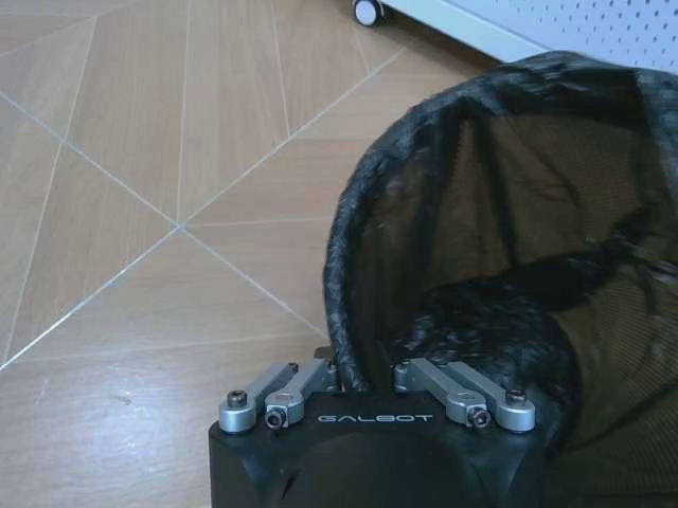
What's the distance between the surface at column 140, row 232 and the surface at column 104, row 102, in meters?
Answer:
Around 0.234 m, point to point.
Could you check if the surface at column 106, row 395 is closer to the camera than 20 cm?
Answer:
No.
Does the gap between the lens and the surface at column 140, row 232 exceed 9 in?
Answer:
Yes.
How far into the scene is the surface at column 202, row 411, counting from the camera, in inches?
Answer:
Somewhere near 14.8 in.
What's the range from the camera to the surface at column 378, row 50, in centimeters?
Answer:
The surface at column 378, row 50 sits about 71.4 cm away.
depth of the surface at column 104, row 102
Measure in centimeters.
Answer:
It's about 56.8 cm away.
